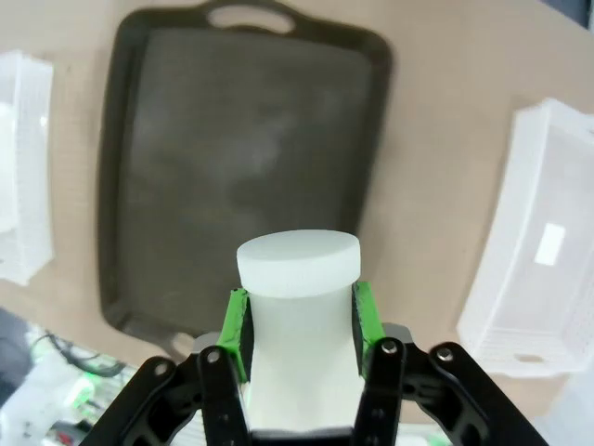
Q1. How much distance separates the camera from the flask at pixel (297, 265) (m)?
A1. 0.122

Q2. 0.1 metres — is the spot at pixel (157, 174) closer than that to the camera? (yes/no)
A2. No

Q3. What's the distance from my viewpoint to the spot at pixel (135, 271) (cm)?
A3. 38.1

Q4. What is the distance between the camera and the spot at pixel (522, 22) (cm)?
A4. 26.6

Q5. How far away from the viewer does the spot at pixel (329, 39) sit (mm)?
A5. 289

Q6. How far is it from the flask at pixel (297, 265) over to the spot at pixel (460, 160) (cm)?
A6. 27.6

